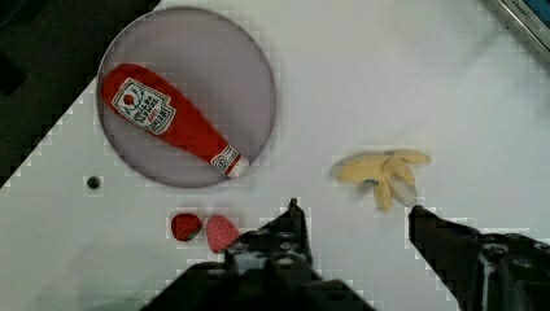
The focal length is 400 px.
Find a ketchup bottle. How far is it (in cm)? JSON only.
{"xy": [169, 119], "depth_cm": 51.7}
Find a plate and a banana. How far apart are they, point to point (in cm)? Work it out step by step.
Plate: pixel (243, 71), depth ≈ 57.9 cm
Banana: pixel (382, 174), depth ≈ 57.6 cm
Gap in the image plane ≈ 24.9 cm
Depth gap = 57.9 − 57.6 = 0.3 cm
Straight-line distance = √(gap in the image plane² + depth gap²) = √(24.9² + 0.3²) = 24.9 cm
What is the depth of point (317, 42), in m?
0.587
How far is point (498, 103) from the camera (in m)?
0.598
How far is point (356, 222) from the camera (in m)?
0.579
